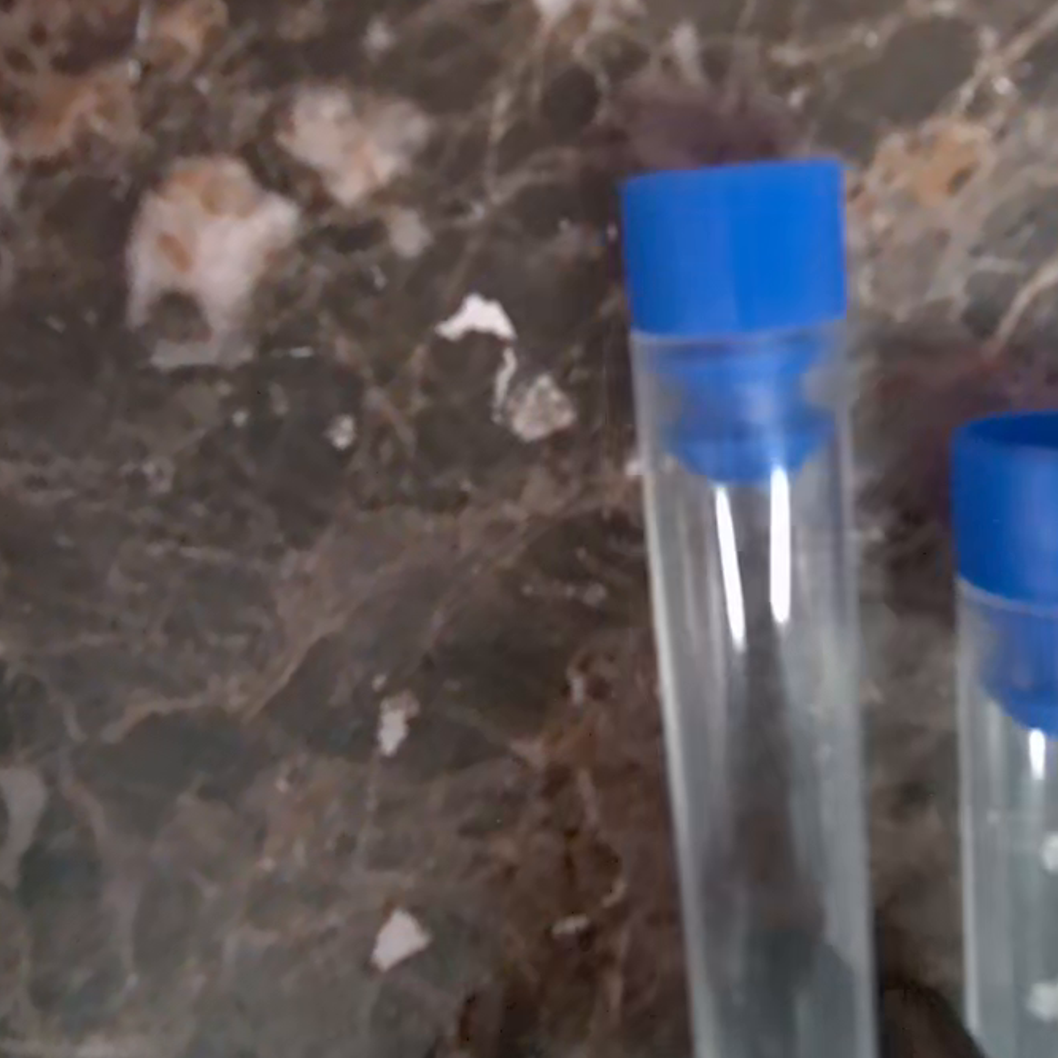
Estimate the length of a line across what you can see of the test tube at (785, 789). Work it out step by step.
Real size: about 1.6 cm
Edges: (672, 794), (863, 786)
Size in the image = sqrt((863 - 672)^2 + (794 - 786)^2) = 191 px
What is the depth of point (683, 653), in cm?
8.9
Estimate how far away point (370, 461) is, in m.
0.09
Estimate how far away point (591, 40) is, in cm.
8.1
